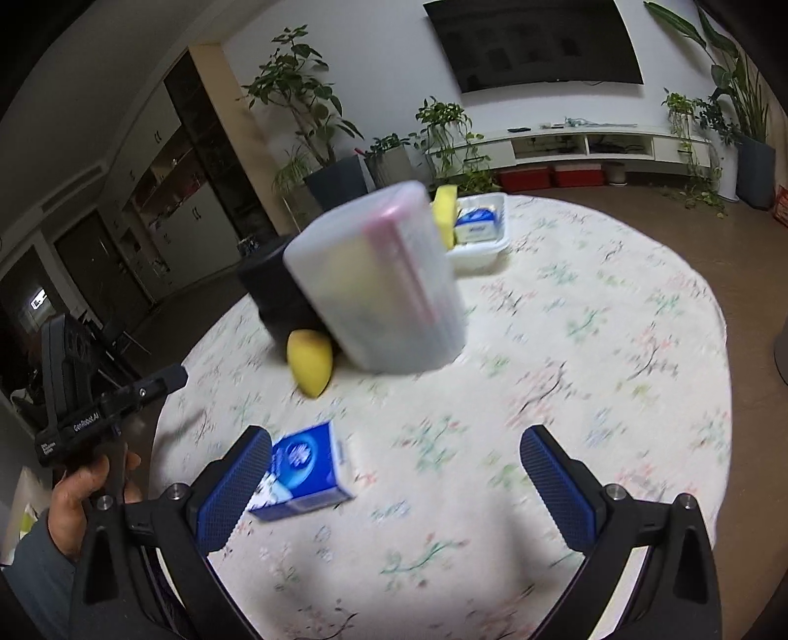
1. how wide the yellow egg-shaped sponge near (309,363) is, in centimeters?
Roughly 4 cm.
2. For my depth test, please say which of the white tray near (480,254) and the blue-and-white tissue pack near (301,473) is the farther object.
My answer is the white tray.
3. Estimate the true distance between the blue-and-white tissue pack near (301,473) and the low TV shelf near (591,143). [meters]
roughly 2.22 m
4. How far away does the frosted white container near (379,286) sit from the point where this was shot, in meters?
The frosted white container near (379,286) sits about 0.19 m away.
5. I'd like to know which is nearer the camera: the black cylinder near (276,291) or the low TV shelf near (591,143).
I'd say the black cylinder.
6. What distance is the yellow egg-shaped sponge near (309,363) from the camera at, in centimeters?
Roughly 24 cm.
